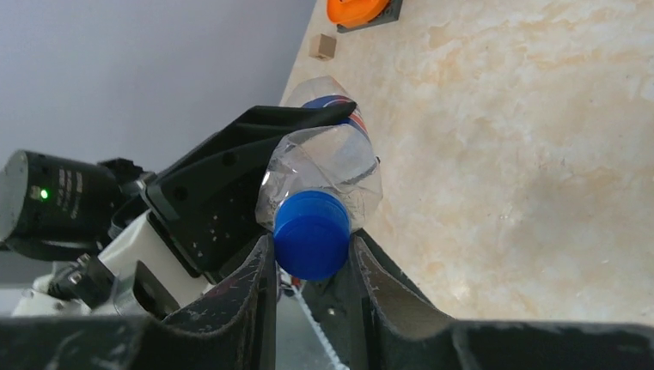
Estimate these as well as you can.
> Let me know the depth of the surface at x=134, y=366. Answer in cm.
3.2 cm
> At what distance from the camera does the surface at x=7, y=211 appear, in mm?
213 mm
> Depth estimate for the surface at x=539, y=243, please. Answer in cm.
30.0 cm
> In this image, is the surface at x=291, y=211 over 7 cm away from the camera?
yes
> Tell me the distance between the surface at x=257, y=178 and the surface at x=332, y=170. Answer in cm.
7.0 cm
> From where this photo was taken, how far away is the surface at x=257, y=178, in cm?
24.0 cm
